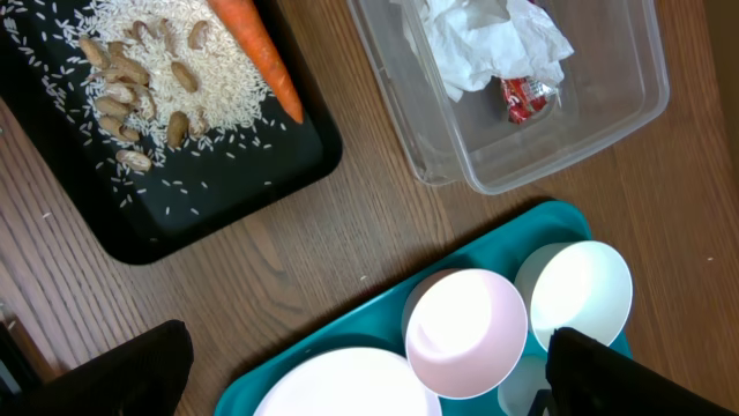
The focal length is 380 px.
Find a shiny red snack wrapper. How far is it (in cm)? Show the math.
Pixel: (527, 94)
Edge pixels: (528, 78), (532, 116)
Apparent size = √((532 − 528)² + (116 − 78)²) = 38 px
True size ≈ 3.4 cm
Depth = focal length × true size ÷ apparent size = 380 × 3.4 ÷ 38 = 34.0 cm
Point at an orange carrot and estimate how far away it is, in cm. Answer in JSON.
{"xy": [249, 28], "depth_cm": 27.8}
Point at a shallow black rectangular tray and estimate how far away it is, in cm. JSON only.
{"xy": [140, 232], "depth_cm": 29.7}
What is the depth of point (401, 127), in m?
0.344
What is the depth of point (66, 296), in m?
0.289
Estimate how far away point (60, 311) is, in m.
0.289
